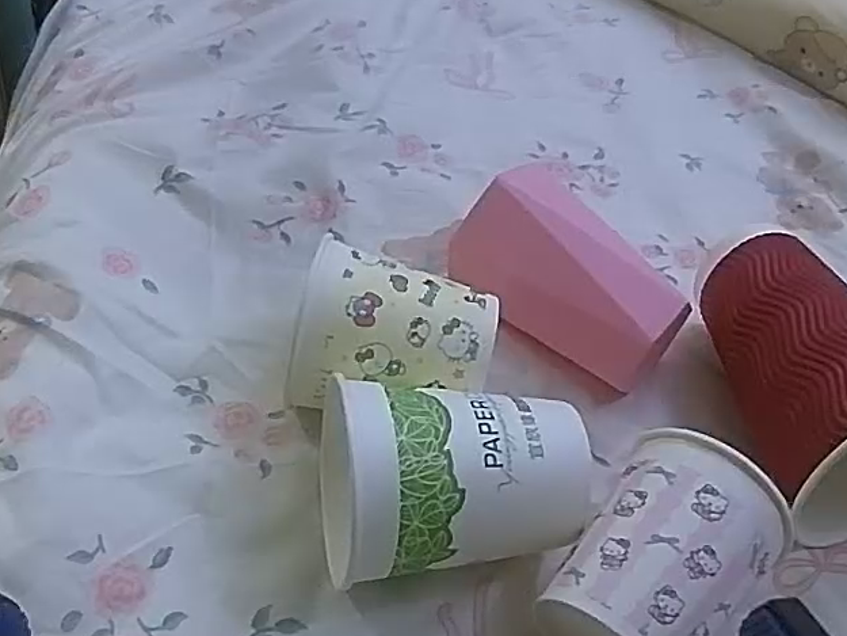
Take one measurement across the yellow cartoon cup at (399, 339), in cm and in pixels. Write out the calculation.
Real size ≈ 7.0 cm
Edges: (298, 318), (490, 359)
Apparent size = √((490 − 298)² + (359 − 318)²) = 196 px
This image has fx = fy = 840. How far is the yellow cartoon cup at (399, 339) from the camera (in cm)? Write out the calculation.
Distance = focal length × real size ÷ apparent size = 840 × 7.0 ÷ 196 = 30.0 cm
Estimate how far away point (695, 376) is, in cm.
36.1
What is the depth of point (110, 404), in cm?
31.8
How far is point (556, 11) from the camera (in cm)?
57.8
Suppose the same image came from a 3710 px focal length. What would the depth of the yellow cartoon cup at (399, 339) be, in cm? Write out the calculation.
Distance = focal length × real size ÷ apparent size = 3710 × 7.0 ÷ 196 = 132.5 cm
